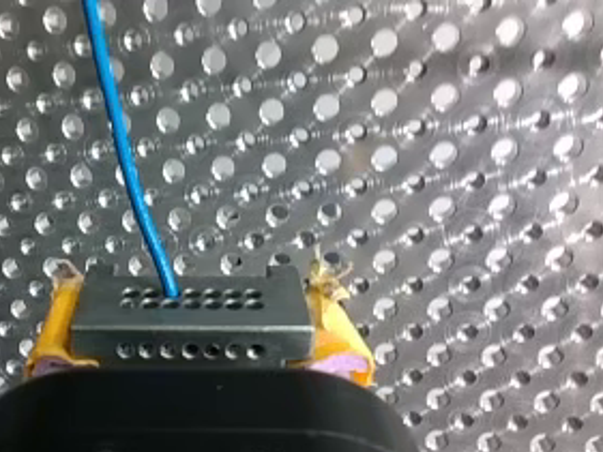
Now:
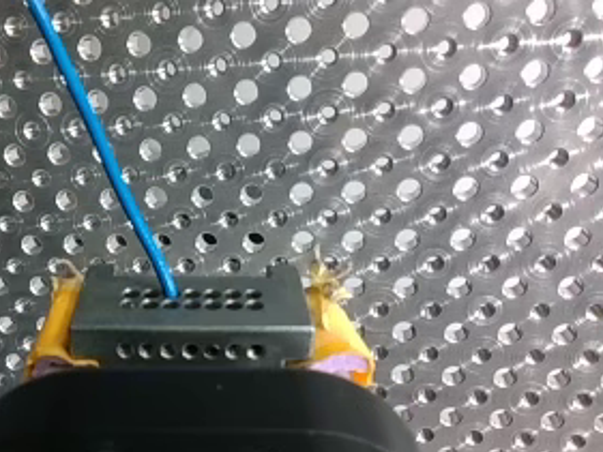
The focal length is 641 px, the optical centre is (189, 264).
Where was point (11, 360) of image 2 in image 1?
hidden
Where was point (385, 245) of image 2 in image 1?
[526, 361]
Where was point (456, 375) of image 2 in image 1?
out of view
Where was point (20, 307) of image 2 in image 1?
hidden
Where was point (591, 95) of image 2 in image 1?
out of view
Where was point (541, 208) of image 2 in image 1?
out of view
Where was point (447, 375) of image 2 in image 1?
out of view
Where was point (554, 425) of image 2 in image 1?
out of view
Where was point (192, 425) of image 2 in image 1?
on the gripper
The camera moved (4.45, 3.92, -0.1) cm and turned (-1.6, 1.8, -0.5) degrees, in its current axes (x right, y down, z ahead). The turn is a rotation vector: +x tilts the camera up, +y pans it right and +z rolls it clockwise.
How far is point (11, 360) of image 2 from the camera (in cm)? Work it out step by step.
Match in image 1: hidden, so can't triangulate
Estimated depth ≈ 31.5 cm
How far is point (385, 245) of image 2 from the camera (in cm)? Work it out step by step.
Match in image 1: (526, 361)
Lens distortion: small
Without the rotation = (526, 361) rotated by (1.6, -1.8, 0.5) degrees = (499, 344)
Disparity in x = 499 - 385 = 114 px
Pixels from centre = 499 - 189 = 310 px
Depth = (focal length * move right - pixels from centre * move ahead) / disparity = (641 * 4.45 - 310 * (-0.1)) / 114 = (2852.45 - (-31)) / 114 = 2883.45 / 114 = 25.3 cm
